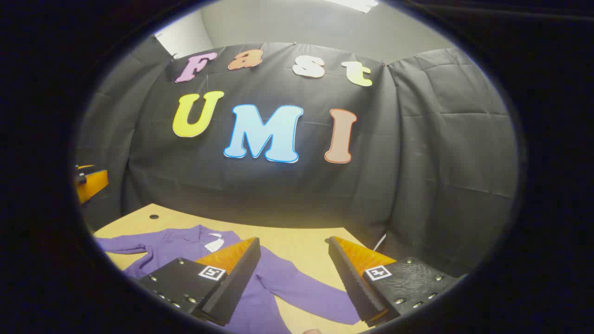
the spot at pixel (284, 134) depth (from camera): 53.1 centimetres
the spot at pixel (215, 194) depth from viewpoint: 52.6 centimetres
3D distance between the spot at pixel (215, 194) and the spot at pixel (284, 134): 38.1 centimetres
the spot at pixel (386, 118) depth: 55.2 centimetres
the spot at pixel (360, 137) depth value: 58.3 centimetres
